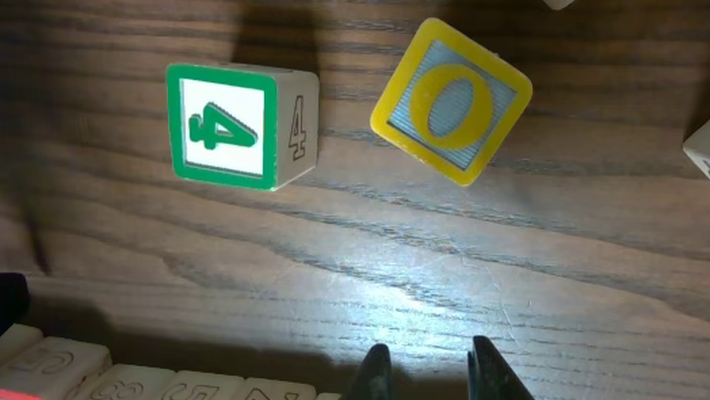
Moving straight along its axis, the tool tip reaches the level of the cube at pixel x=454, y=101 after 3.2 cm.
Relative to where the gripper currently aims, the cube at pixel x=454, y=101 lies 0.8 cm to the right and 5.3 cm up.
